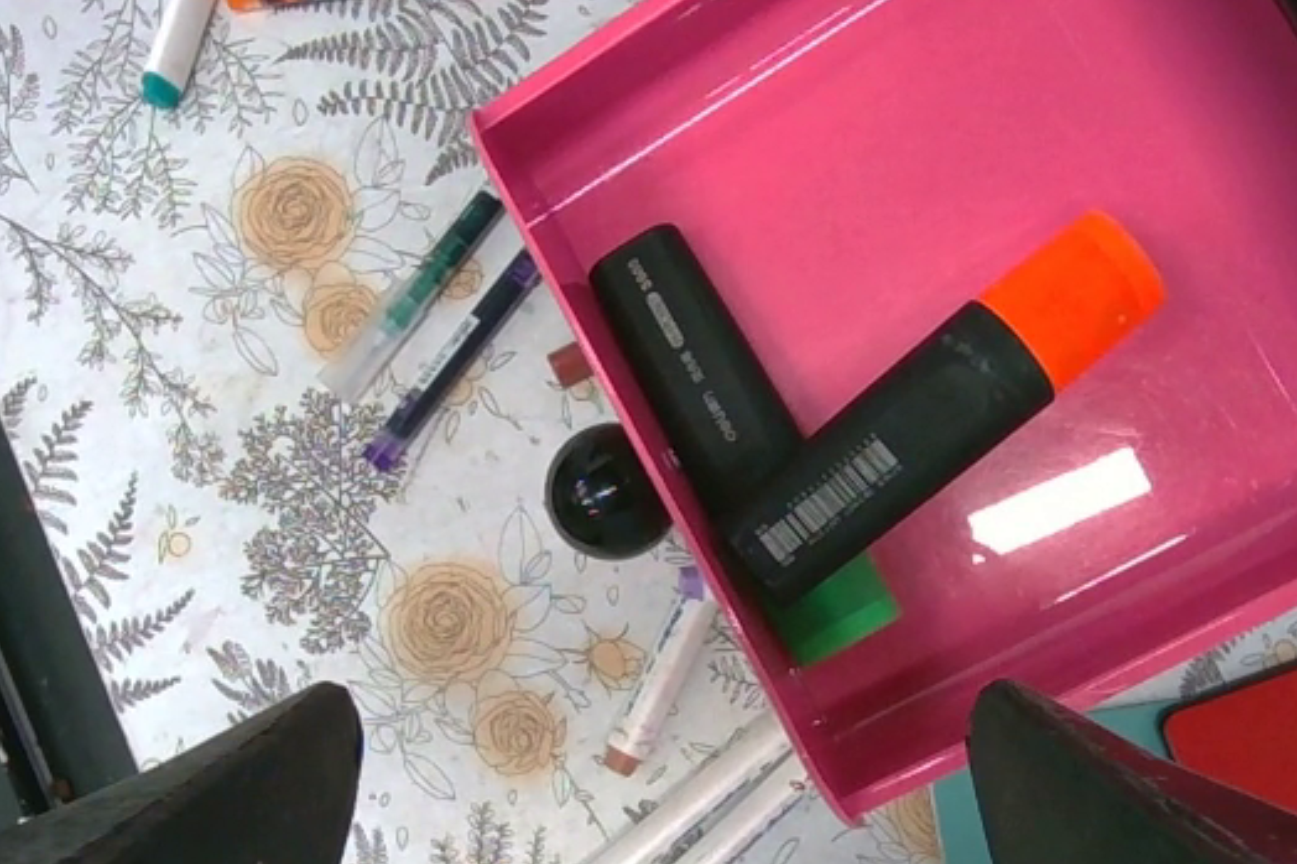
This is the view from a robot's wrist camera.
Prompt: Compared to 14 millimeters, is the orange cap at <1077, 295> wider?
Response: Yep.

